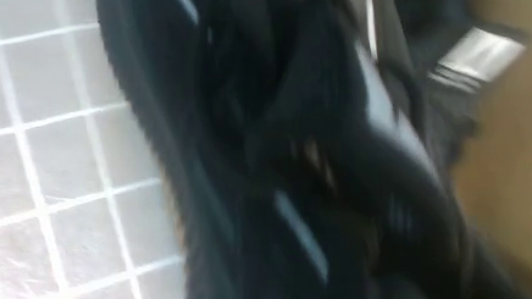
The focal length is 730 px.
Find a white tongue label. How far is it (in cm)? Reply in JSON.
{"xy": [482, 54], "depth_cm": 39.0}
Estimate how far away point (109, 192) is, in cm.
42.3
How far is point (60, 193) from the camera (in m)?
0.413
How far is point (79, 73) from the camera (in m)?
0.427
